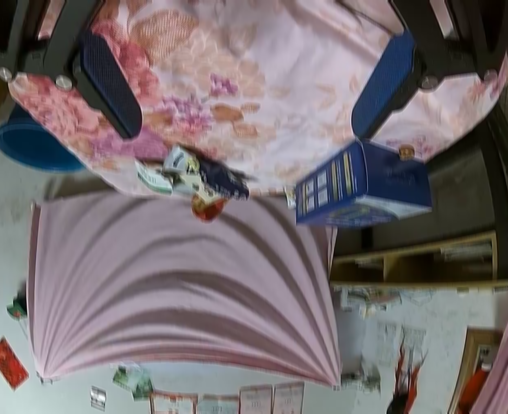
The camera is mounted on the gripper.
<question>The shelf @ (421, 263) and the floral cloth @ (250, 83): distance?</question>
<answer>110.6 cm.</answer>
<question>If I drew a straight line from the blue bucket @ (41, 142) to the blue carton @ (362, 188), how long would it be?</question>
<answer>73.8 cm.</answer>
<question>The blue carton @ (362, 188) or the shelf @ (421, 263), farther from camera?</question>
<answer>The shelf.</answer>
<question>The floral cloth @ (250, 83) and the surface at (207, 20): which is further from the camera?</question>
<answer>The floral cloth @ (250, 83).</answer>
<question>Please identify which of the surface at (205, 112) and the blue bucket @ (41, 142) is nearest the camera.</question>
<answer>The surface at (205, 112).</answer>
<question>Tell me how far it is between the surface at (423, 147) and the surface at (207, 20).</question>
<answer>27.7 cm.</answer>
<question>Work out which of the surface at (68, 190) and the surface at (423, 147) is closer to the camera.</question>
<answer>The surface at (423, 147).</answer>
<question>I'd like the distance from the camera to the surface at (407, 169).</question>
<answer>28.9 cm.</answer>
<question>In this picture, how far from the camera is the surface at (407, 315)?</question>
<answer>106.8 cm.</answer>
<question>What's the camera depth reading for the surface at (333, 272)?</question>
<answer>130.4 cm.</answer>
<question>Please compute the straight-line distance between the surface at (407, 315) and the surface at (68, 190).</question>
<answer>206.9 cm.</answer>
